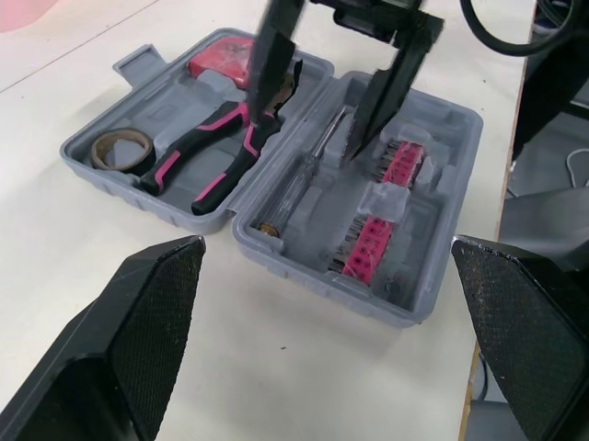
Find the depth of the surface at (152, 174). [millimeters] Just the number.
229
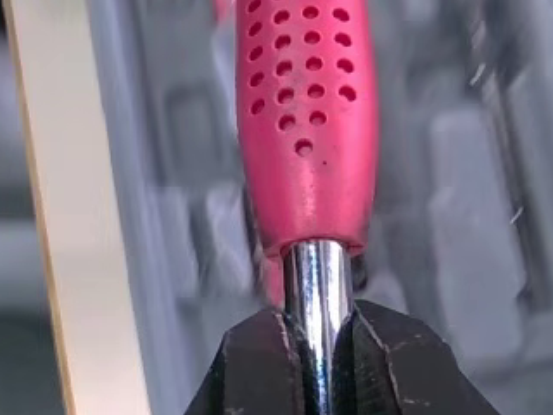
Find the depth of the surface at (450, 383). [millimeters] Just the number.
70
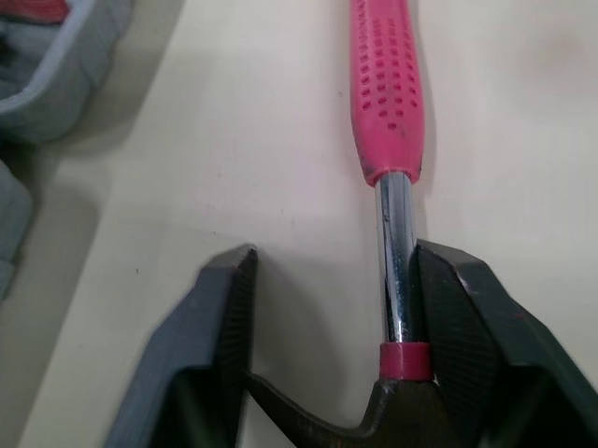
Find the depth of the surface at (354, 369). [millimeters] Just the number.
90
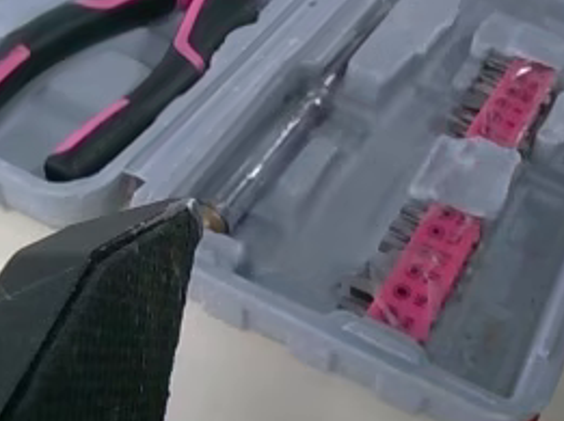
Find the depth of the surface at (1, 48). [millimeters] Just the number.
271
